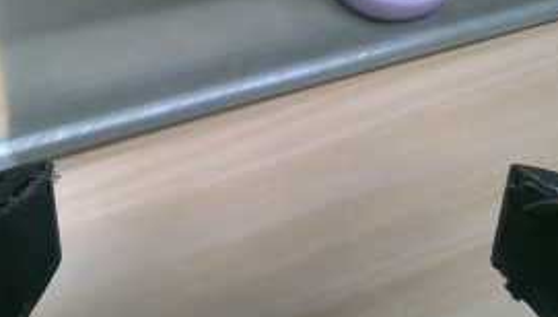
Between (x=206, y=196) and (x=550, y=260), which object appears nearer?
(x=550, y=260)

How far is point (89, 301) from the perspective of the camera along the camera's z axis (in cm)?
12.8

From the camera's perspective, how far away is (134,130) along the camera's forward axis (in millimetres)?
158

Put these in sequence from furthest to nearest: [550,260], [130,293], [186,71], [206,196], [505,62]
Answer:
[505,62], [186,71], [206,196], [130,293], [550,260]

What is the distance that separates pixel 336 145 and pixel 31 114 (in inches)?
4.51

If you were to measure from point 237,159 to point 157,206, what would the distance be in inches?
1.32

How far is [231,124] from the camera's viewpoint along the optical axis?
171 millimetres

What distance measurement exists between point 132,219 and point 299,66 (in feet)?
0.283

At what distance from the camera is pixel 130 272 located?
0.135 m

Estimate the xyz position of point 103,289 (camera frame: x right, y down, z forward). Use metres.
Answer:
(-0.053, 0.040, 0.131)

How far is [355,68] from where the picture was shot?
187 mm

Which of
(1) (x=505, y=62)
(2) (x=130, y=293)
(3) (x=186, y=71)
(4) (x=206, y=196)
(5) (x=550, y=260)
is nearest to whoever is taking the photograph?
(5) (x=550, y=260)

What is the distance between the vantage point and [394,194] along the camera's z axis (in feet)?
0.535

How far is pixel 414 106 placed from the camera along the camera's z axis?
0.616 ft

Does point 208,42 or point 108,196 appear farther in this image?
point 208,42

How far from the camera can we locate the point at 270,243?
14.7 centimetres

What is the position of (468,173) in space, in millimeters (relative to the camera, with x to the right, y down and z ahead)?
(69, 6, 172)

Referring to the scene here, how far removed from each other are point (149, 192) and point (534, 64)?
177 millimetres

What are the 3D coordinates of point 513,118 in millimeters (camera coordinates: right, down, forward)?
(94, -16, 191)

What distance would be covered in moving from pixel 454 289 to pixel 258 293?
0.062 metres

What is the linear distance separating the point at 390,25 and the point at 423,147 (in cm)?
6.1

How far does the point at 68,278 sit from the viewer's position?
0.131 metres

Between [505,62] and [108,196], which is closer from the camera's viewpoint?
[108,196]
